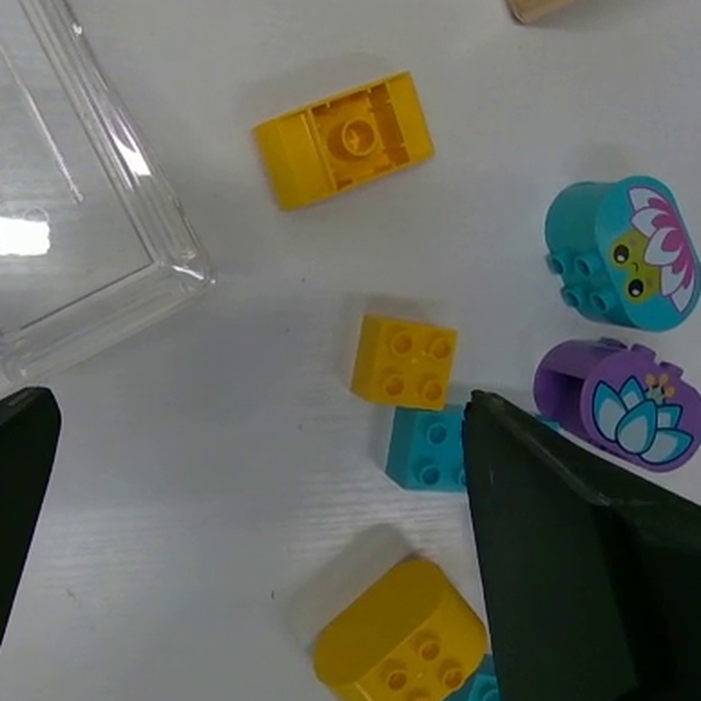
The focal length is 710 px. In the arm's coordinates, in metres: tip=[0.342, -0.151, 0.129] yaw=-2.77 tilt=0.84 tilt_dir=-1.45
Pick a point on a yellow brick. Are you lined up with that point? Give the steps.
Yellow brick: at (404, 647)
Where the gripper would land if it went straight down: (174, 349)
Offset right in the picture ≈ 0.079 m
Offset up in the picture ≈ -0.107 m
Picture right, in the arm's axes = (cos(yaw), sin(yaw)) = (cos(-2.77), sin(-2.77)) = (-0.932, -0.363)
Picture up, in the arm's axes = (-sin(yaw), cos(yaw)) = (0.363, -0.932)
Move = offset right × picture right + offset up × picture up = 0.079 × (-0.932, -0.363) + (-0.107) × (0.363, -0.932) = (-0.112, 0.071) m
Goal = tip + move = (0.342, -0.151) + (-0.112, 0.071) = (0.230, -0.080) m
Length of the move = √((-0.112)² + 0.071²) = 0.133 m
Lined up (within 0.02 m)? 0.133 ≥ 0.02, so no
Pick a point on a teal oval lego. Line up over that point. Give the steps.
Teal oval lego: at (622, 250)
Where the gripper would land if it went straight down: (174, 349)
Offset right in the picture ≈ 0.164 m
Offset up in the picture ≈ 0.038 m
Picture right, in the arm's axes = (cos(yaw), sin(yaw)) = (cos(-2.77), sin(-2.77)) = (-0.932, -0.363)
Picture up, in the arm's axes = (-sin(yaw), cos(yaw)) = (0.363, -0.932)
Move = offset right × picture right + offset up × picture up = 0.164 × (-0.932, -0.363) + 0.038 × (0.363, -0.932) = (-0.139, -0.095) m
Goal = tip + move = (0.342, -0.151) + (-0.139, -0.095) = (0.203, -0.246) m
Length of the move = √((-0.139)² + (-0.095)²) = 0.168 m
Lined up to begin with (within 0.02 m)? 0.168 ≥ 0.02, so no
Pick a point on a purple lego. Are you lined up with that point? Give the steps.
Purple lego: at (622, 399)
Where the gripper would land if it went straight down: (174, 349)
Offset right in the picture ≈ 0.168 m
Offset up in the picture ≈ -0.019 m
Picture right, in the arm's axes = (cos(yaw), sin(yaw)) = (cos(-2.77), sin(-2.77)) = (-0.932, -0.363)
Picture up, in the arm's axes = (-sin(yaw), cos(yaw)) = (0.363, -0.932)
Move = offset right × picture right + offset up × picture up = 0.168 × (-0.932, -0.363) + (-0.019) × (0.363, -0.932) = (-0.163, -0.043) m
Goal = tip + move = (0.342, -0.151) + (-0.163, -0.043) = (0.179, -0.194) m
Length of the move = √((-0.163)² + (-0.043)²) = 0.169 m
Lined up (within 0.02 m)? 0.169 ≥ 0.02, so no
